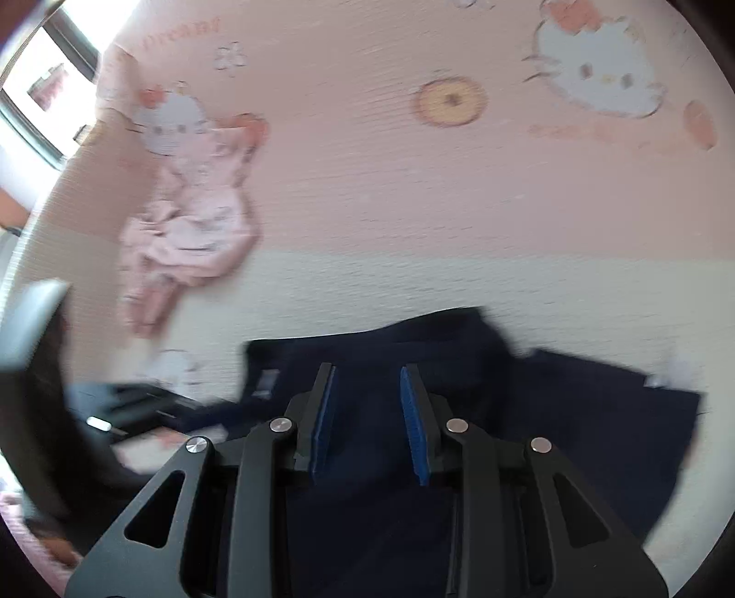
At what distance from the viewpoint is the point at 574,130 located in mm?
153

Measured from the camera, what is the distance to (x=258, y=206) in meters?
0.24

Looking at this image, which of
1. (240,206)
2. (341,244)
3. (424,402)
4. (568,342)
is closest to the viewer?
(424,402)

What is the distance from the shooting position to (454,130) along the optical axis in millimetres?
192

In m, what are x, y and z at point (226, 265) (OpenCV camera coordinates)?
(-0.124, -0.038, 0.231)

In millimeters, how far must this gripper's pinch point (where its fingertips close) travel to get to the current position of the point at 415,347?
35

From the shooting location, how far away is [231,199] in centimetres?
25.8

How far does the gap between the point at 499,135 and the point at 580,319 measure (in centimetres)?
15.5

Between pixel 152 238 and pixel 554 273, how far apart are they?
15.21 inches

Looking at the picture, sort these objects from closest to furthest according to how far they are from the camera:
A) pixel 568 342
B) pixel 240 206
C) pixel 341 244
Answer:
pixel 568 342 < pixel 341 244 < pixel 240 206

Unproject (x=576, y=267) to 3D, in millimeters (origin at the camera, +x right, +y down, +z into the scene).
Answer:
(123, -24, 130)

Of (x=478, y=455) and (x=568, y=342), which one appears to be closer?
(x=478, y=455)

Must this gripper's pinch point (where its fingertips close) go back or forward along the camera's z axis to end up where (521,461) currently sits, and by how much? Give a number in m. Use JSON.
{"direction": "back", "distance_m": 0.066}

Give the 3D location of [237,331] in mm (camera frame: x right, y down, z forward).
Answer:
(-96, 18, 200)

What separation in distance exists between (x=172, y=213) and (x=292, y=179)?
17.1 centimetres

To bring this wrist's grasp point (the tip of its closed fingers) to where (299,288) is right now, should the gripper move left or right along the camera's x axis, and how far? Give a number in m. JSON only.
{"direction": "left", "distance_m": 0.046}

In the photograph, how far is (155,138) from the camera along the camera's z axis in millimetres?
301

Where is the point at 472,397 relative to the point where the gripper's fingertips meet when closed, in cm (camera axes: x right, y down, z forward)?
(5.3, 0.9, 0.1)

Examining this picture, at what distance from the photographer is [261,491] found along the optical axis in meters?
0.05

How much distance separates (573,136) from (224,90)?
15.53 inches

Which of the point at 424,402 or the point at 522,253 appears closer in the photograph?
the point at 424,402

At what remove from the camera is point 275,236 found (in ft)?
0.73

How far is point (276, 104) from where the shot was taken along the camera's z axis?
0.850 ft

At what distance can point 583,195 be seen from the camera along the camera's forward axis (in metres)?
0.14

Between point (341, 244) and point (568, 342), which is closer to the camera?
point (568, 342)

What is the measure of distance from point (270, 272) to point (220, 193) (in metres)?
0.14

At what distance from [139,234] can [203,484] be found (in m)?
0.36
